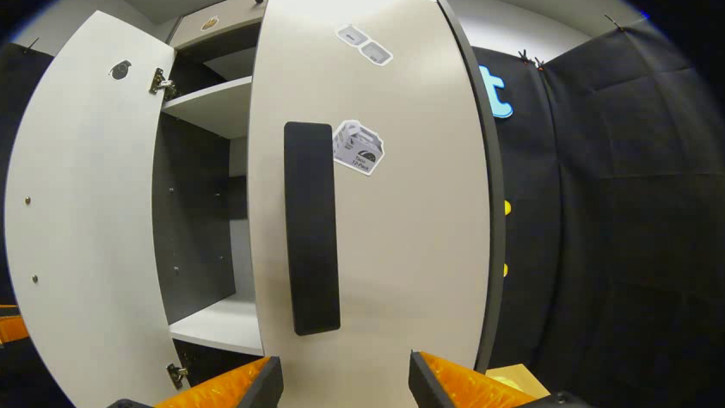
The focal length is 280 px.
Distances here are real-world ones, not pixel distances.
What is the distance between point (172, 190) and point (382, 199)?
39.4 cm

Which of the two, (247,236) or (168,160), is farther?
(247,236)

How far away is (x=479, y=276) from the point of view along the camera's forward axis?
274 millimetres

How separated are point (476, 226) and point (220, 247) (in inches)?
21.06

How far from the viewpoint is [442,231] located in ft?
0.887

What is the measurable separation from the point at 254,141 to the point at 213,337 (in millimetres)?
338

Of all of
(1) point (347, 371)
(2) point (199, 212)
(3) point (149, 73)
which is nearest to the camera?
(1) point (347, 371)

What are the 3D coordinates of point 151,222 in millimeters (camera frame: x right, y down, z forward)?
(-336, 22, 345)

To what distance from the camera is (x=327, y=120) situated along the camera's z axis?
257 mm

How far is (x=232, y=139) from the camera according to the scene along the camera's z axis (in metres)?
0.624

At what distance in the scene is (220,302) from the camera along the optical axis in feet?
1.656

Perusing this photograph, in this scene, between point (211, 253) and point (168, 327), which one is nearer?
point (168, 327)

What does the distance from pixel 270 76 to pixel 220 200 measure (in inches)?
16.86

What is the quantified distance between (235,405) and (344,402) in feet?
0.811

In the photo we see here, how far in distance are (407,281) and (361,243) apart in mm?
65

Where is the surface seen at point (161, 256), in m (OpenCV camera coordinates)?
(-0.337, 0.089, 0.363)

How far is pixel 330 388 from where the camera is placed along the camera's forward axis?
24.3 centimetres

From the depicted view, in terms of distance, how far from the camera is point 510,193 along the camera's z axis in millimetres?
879

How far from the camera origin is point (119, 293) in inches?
9.88

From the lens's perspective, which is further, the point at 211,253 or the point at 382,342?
the point at 211,253

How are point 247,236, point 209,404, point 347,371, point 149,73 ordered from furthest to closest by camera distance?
point 247,236 → point 149,73 → point 347,371 → point 209,404

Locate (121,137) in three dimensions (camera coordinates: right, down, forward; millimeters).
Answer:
(-351, -130, 280)

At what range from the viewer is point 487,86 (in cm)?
92.2
